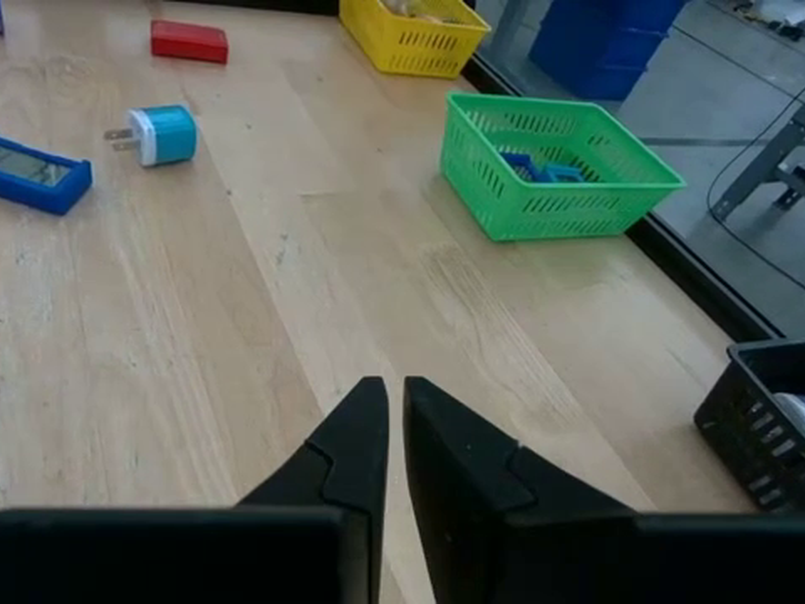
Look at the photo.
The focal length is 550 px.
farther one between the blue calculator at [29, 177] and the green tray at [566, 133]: The green tray
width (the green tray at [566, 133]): 17 centimetres
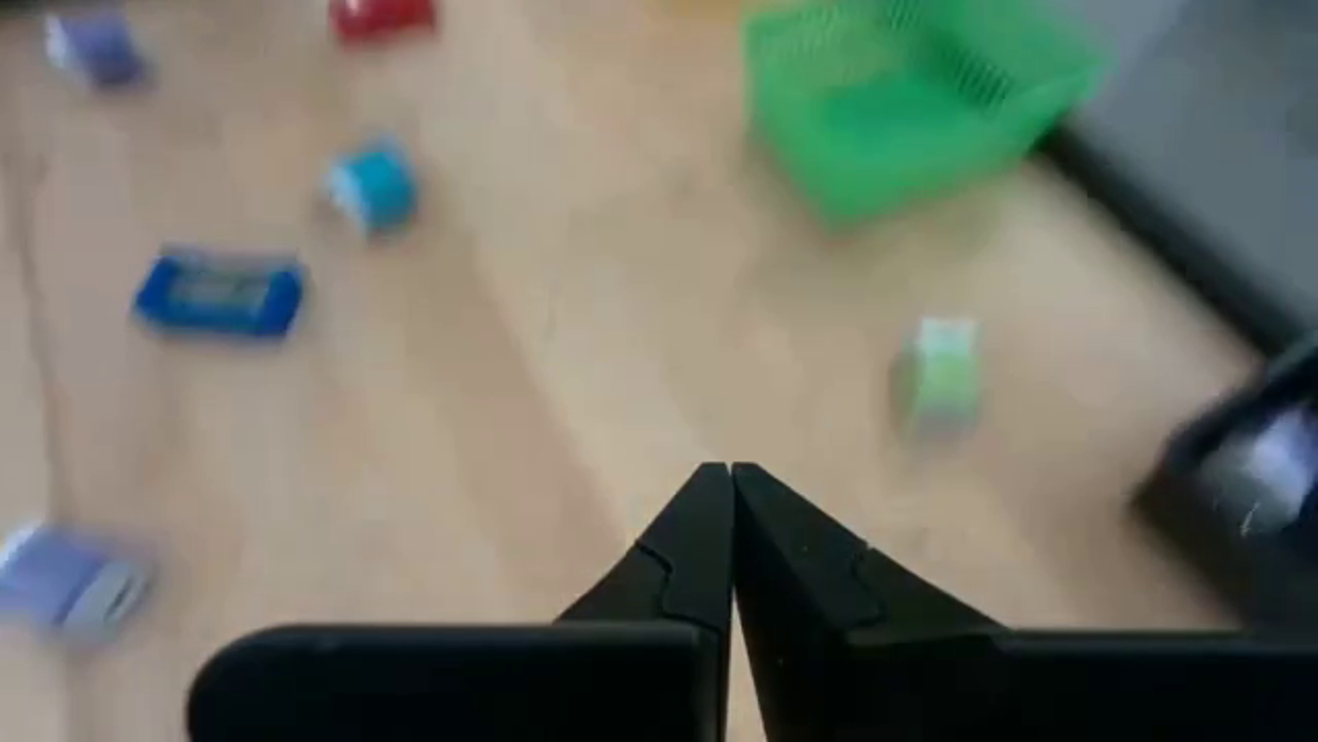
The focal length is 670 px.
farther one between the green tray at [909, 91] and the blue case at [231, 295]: The green tray
